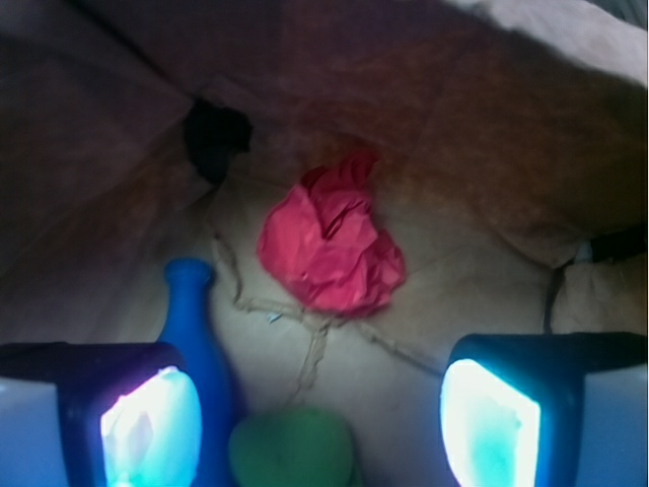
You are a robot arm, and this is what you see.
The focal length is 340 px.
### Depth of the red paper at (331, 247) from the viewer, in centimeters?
The red paper at (331, 247) sits 10.2 cm from the camera.

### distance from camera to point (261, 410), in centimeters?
Relative to the camera, point (261, 410) sits at a depth of 12.9 cm.

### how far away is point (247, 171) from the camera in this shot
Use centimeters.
The camera sees point (247, 171) at a depth of 14.9 cm.

